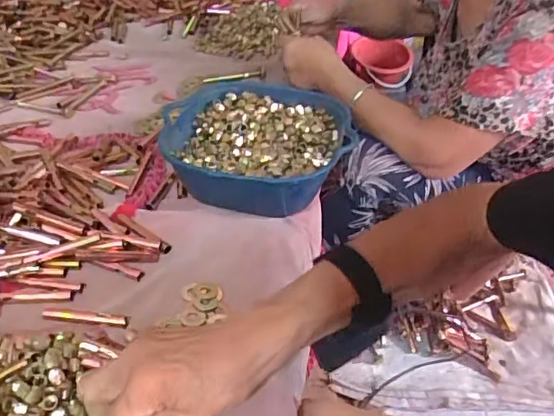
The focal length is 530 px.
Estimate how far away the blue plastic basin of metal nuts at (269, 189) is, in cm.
69.9
